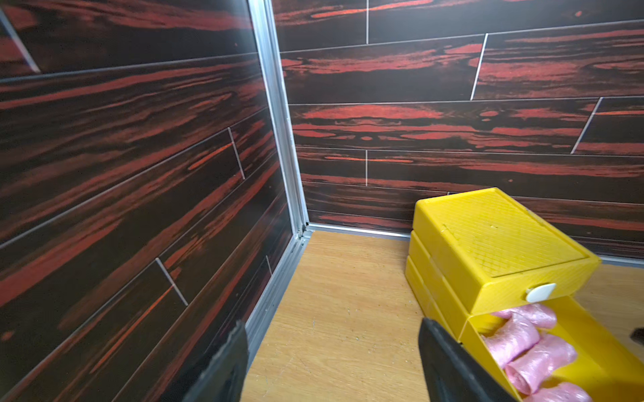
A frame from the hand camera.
Please find the distance between the drawer at pixel x=497, y=252 and the gripper's fingertips.
(1) 0.360 meters
(2) 0.651 meters
=> (1) 0.360 meters
